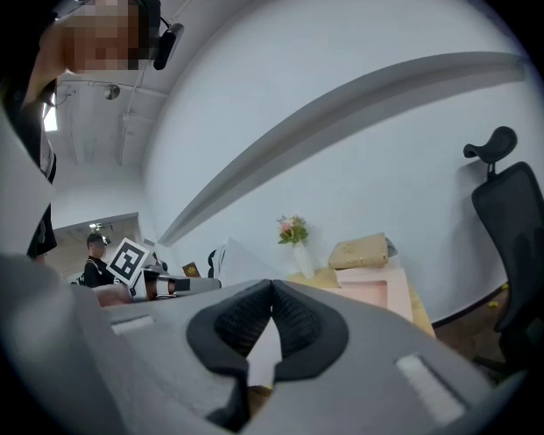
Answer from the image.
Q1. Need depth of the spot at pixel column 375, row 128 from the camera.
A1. about 460 mm

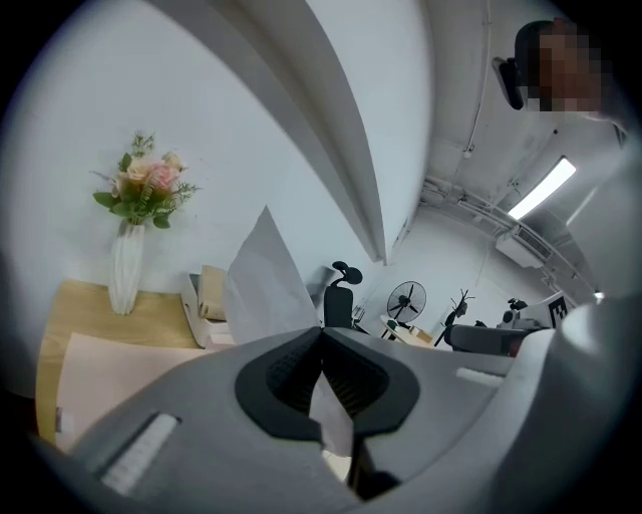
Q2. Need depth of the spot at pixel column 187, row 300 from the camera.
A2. about 327 mm

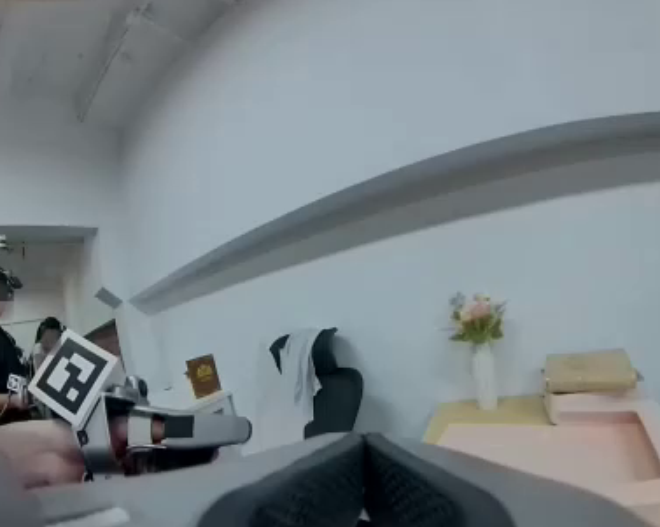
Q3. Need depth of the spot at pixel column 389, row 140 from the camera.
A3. about 771 mm

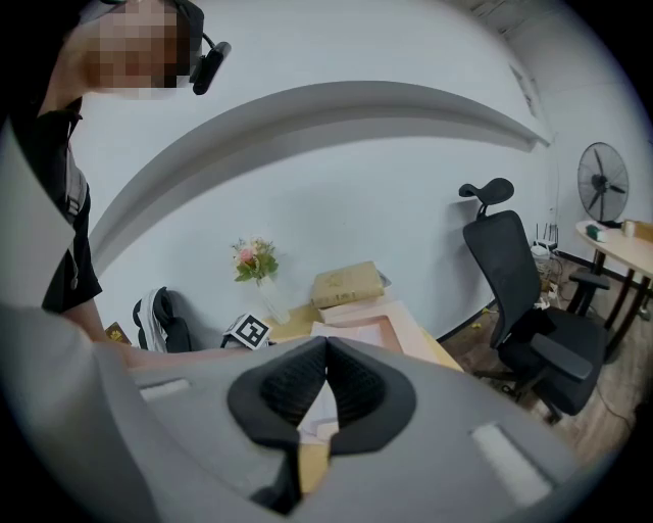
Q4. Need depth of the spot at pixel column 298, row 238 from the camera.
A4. about 599 mm

